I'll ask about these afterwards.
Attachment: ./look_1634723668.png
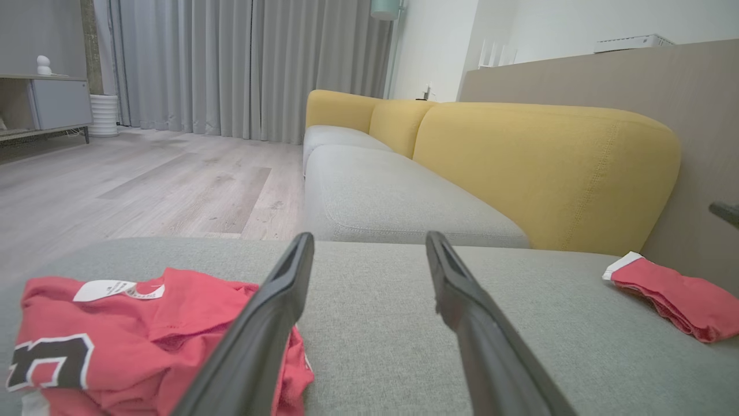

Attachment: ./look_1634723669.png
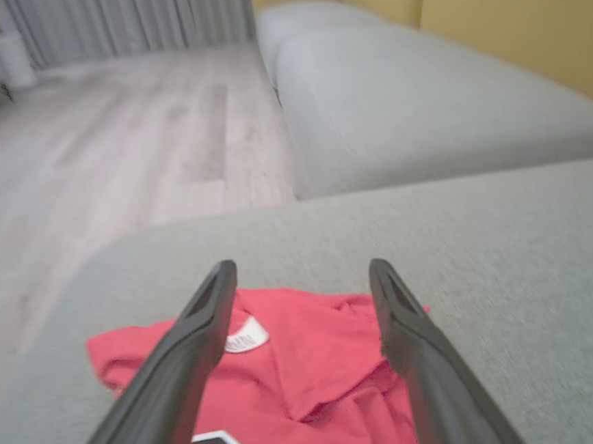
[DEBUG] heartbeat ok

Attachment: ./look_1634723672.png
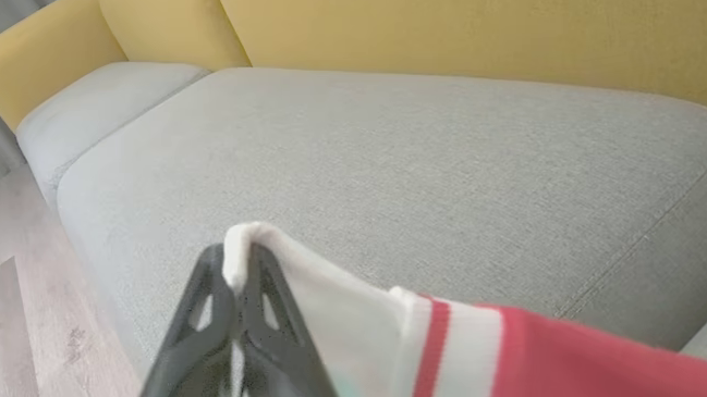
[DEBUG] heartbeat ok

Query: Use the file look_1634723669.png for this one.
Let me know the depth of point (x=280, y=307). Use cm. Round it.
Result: 21
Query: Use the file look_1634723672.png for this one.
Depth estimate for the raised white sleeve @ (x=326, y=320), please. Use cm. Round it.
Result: 11
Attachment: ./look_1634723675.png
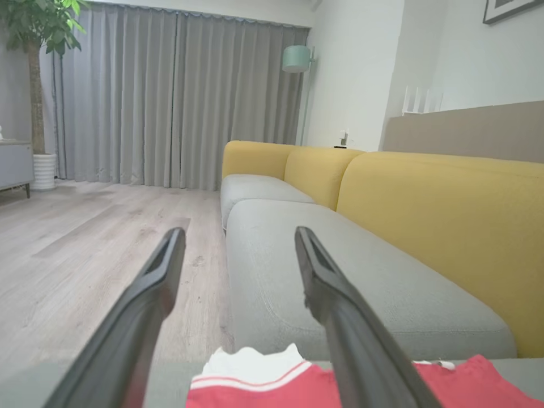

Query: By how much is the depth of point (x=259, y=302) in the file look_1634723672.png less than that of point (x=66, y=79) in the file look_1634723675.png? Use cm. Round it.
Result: 278
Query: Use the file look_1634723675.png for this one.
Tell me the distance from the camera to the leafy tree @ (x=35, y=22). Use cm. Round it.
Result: 209
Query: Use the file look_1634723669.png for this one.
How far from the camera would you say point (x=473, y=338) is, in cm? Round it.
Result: 22
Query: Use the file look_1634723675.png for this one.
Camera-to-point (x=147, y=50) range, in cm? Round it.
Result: 302
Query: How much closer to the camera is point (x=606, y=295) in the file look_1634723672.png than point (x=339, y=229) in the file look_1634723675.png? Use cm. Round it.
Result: 66
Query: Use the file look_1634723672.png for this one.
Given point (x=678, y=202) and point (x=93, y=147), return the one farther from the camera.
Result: point (x=93, y=147)
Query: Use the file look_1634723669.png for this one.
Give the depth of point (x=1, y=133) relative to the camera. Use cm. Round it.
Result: 177
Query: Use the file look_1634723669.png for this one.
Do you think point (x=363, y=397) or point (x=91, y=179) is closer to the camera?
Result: point (x=363, y=397)
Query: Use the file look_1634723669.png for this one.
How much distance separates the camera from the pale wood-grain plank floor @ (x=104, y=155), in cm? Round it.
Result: 143
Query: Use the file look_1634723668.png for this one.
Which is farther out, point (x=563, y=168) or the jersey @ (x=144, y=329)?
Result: point (x=563, y=168)
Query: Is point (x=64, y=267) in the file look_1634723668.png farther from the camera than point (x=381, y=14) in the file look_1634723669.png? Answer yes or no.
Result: no
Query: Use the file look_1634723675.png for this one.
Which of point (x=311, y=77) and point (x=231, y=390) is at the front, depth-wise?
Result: point (x=231, y=390)
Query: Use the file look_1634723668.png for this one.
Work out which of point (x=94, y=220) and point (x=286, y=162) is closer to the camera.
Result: point (x=94, y=220)
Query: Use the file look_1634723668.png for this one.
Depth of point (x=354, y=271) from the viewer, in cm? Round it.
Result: 36
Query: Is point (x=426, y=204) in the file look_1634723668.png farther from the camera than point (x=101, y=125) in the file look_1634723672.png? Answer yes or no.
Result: no
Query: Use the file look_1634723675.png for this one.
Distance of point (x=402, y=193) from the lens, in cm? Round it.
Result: 111
